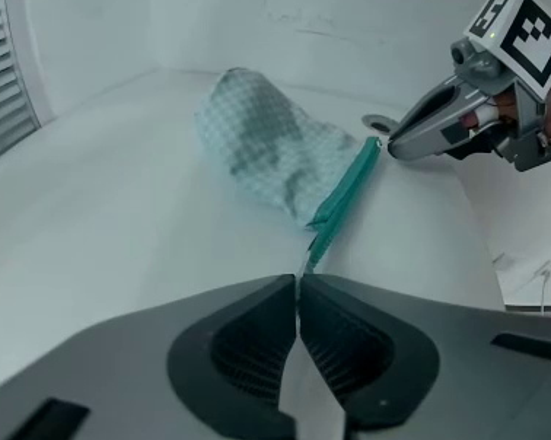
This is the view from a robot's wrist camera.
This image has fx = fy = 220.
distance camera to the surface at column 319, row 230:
6 inches
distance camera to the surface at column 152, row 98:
13 inches
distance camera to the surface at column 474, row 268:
6 inches
